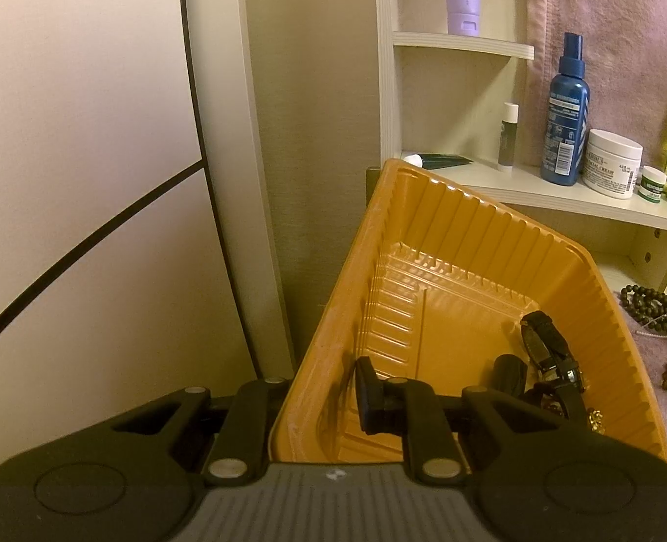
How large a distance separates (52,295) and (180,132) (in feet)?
0.709

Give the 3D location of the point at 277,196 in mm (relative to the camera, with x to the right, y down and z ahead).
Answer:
(-73, -98, 468)

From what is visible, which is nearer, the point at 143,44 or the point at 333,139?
the point at 143,44

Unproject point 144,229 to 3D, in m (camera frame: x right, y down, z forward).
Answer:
(-0.183, -0.041, 0.318)

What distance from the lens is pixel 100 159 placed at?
25.0cm

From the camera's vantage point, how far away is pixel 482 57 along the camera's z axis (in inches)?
12.06

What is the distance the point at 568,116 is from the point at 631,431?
270 mm

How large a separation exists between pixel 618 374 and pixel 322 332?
209 millimetres

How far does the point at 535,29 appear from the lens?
0.261 metres

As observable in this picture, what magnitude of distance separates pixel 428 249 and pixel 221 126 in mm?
265

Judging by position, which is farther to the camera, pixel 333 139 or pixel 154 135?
pixel 333 139

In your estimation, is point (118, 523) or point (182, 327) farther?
point (182, 327)

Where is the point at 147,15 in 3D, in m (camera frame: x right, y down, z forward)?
(-0.179, -0.245, 0.251)

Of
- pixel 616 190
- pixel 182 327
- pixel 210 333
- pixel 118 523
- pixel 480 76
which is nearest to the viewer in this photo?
pixel 118 523

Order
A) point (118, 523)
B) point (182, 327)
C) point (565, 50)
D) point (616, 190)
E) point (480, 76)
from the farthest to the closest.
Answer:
point (182, 327)
point (480, 76)
point (616, 190)
point (565, 50)
point (118, 523)

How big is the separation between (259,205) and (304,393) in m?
0.356

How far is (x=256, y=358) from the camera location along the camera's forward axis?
57.8 cm

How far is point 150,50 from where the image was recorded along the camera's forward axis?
10.68 inches

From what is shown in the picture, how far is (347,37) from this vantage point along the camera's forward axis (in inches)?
13.31

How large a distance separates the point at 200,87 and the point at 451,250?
31.7cm

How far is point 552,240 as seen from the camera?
0.287 meters

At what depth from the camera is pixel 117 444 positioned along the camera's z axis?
0.198 ft

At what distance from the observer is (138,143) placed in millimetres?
291
